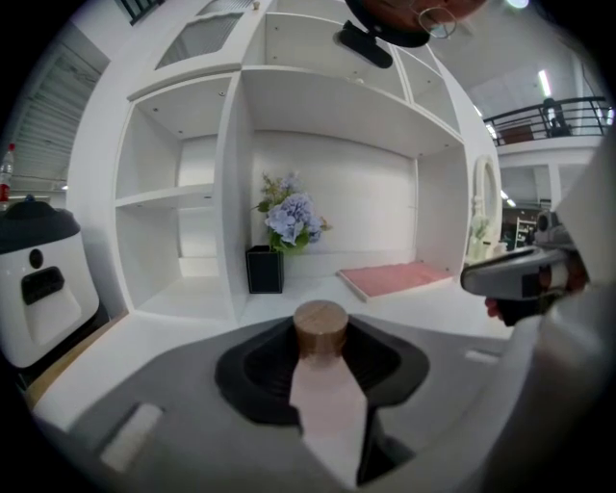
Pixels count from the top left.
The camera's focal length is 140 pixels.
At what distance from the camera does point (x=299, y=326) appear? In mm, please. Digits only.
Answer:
73
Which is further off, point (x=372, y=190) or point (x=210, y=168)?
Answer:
point (x=372, y=190)
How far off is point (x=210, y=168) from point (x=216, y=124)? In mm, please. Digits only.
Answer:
144
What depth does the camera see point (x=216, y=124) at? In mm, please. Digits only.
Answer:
319
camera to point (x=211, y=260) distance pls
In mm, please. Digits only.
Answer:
427
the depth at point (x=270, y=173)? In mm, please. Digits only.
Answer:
439
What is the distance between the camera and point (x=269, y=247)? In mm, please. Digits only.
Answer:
416
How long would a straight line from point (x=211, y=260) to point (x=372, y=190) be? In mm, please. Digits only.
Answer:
638
